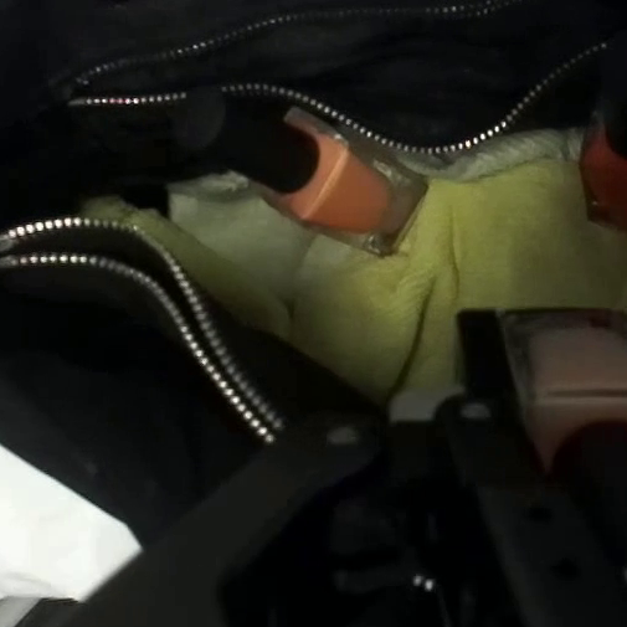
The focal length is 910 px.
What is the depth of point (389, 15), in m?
0.231
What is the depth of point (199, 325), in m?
0.187
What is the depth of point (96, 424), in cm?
18.6
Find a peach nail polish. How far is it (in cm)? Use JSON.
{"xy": [332, 180], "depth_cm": 24.3}
